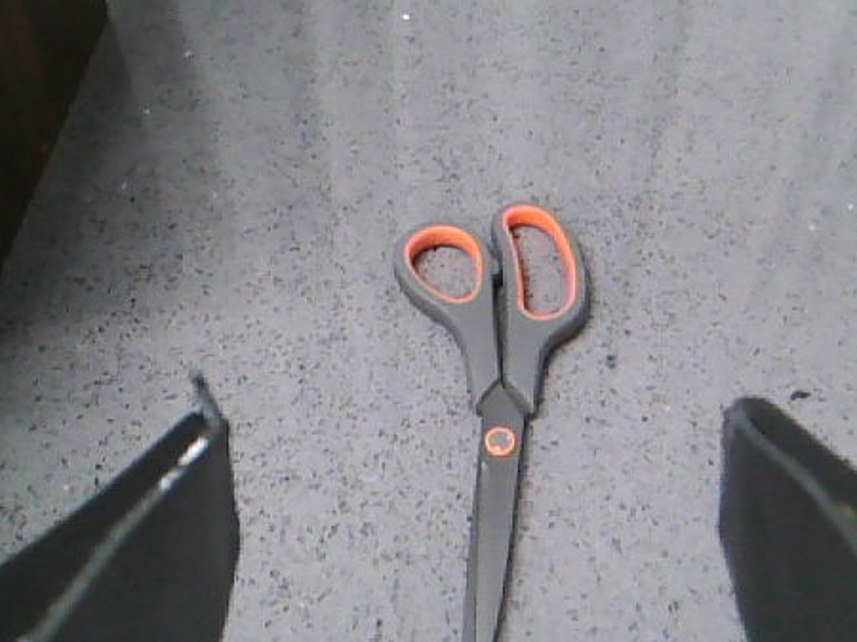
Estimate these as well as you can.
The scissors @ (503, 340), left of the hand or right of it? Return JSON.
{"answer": "right"}

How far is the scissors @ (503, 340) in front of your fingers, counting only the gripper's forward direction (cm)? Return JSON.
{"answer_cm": 21.4}

